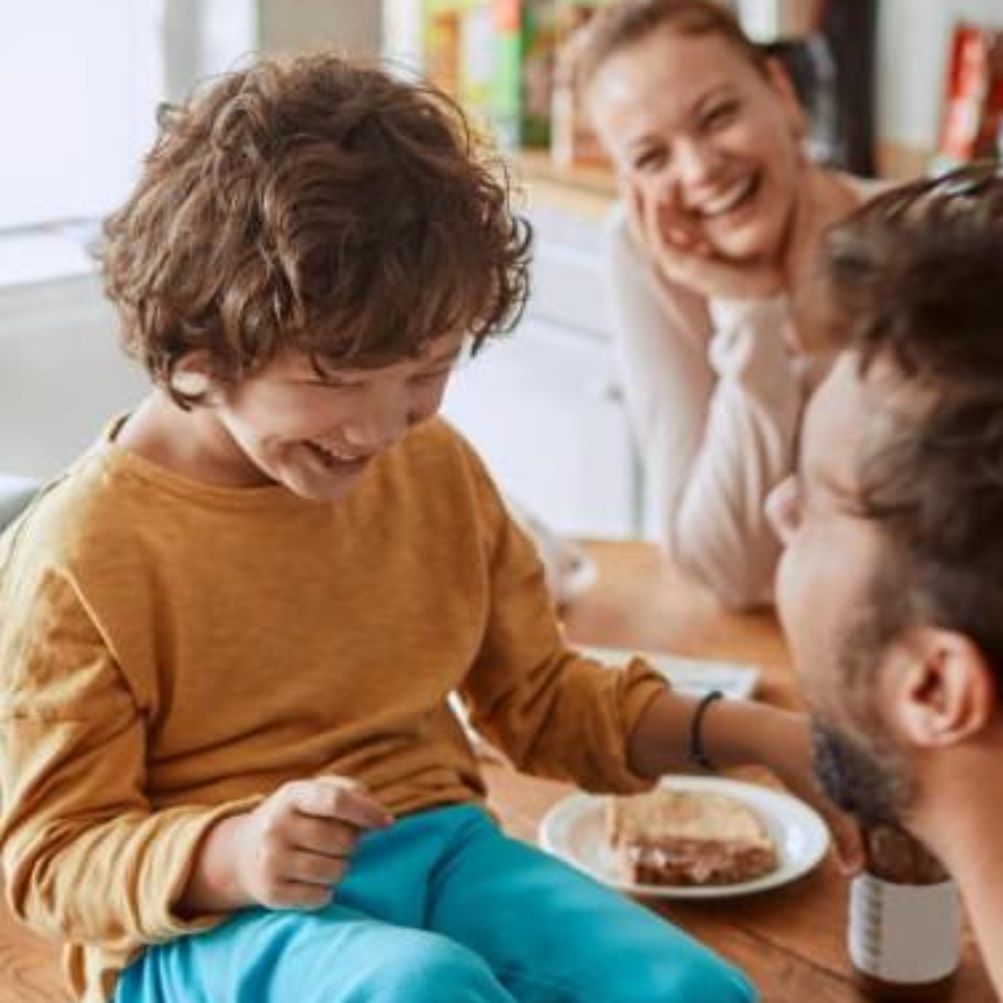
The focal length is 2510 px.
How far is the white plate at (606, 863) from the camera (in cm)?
178.4
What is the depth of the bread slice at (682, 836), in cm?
176.0
